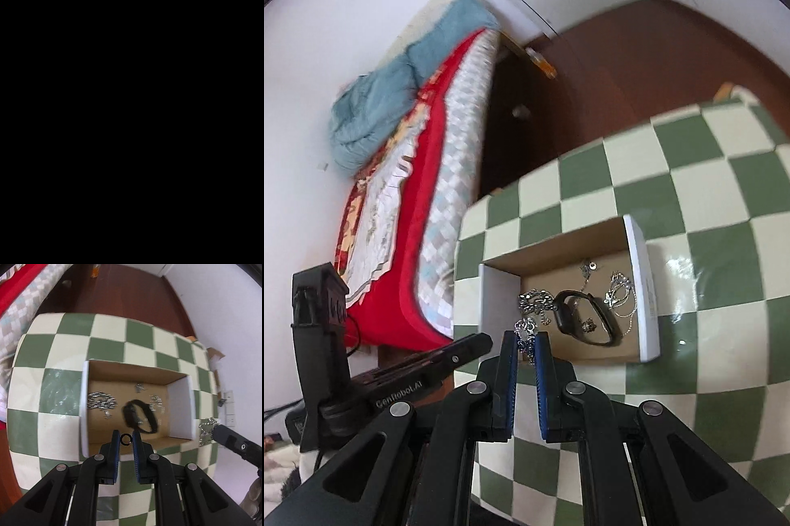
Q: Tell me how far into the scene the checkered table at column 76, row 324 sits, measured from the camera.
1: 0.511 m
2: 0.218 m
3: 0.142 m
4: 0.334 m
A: 2
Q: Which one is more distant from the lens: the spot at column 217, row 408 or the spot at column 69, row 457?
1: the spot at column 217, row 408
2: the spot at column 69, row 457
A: 1
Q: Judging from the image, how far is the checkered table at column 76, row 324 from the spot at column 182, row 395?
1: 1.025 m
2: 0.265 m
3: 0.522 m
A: 2
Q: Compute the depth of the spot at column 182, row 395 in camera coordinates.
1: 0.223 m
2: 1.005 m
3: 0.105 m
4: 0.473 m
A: 1
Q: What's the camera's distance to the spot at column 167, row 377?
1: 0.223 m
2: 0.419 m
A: 1
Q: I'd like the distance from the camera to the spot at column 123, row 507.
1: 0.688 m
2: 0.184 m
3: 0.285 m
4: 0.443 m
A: 2
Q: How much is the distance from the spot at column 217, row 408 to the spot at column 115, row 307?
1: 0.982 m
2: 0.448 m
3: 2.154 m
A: 1
